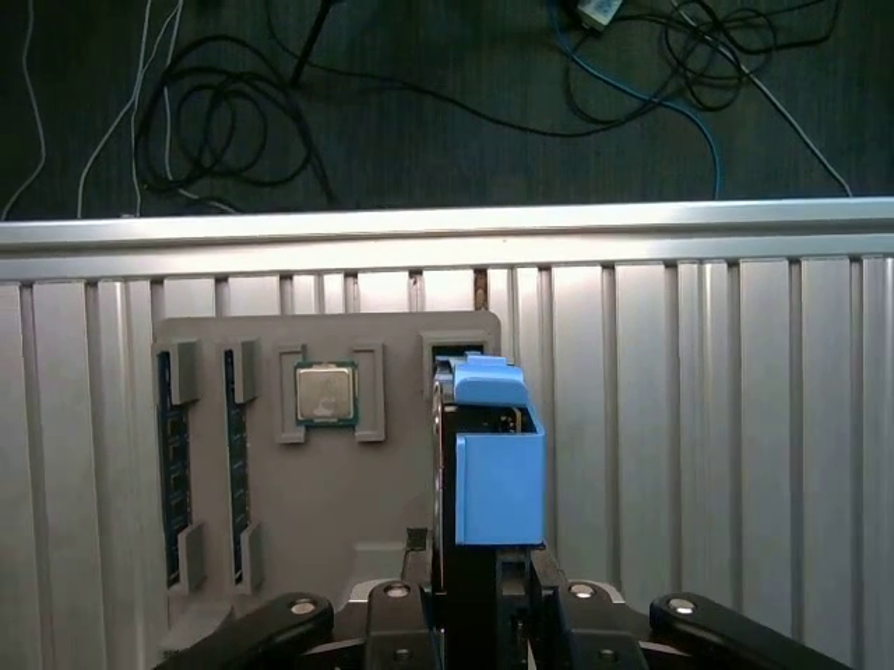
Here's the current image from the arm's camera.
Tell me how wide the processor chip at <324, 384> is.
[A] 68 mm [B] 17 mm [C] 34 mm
C
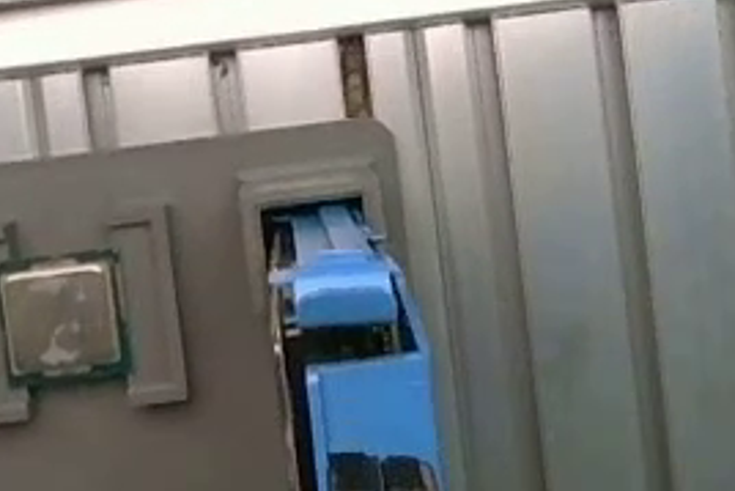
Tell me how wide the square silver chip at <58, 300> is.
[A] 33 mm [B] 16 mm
A
